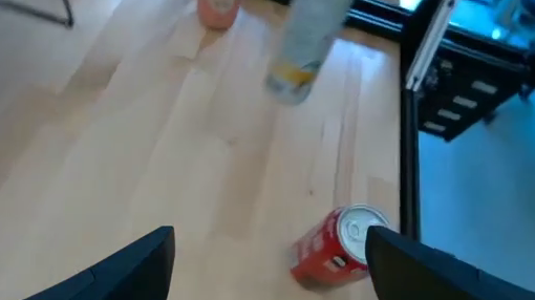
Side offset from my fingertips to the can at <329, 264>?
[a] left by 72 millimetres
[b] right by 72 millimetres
[b]
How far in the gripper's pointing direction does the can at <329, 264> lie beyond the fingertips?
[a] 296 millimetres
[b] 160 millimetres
[b]
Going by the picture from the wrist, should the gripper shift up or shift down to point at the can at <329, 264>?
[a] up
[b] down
[b]
